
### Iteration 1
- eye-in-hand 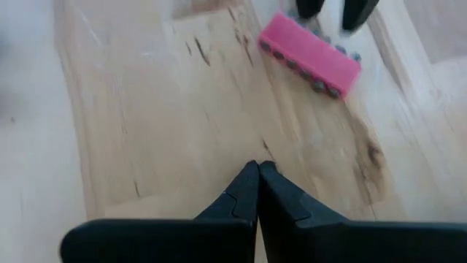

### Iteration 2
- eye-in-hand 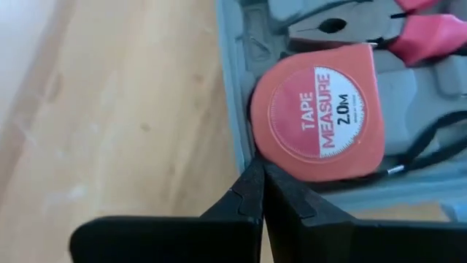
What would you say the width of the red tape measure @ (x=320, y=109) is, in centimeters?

5.4 cm

